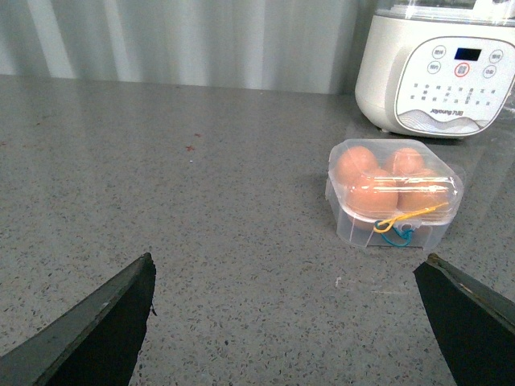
How far is the box at column 394, row 182 from the end of the gripper fingers? Use millimeters.
189 mm
How deep is the egg at column 358, row 160 relative to the fingertips, in the gripper's pointing direction? Use millimeters.
190 mm
The egg at column 358, row 160 sideways from the fingers: how far? Use millimeters.
83 mm to the right
